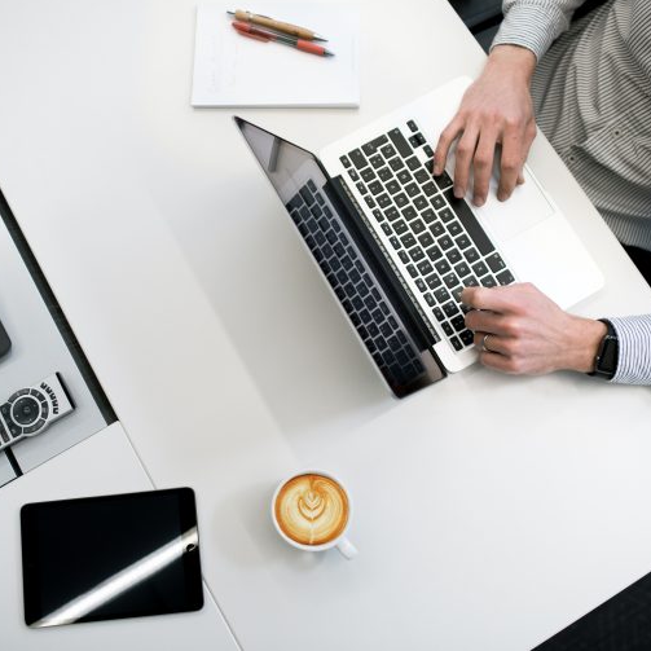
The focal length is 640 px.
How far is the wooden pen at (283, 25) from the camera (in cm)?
87.9
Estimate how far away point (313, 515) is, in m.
0.707
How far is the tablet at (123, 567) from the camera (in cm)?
76.4
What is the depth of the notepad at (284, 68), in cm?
88.0
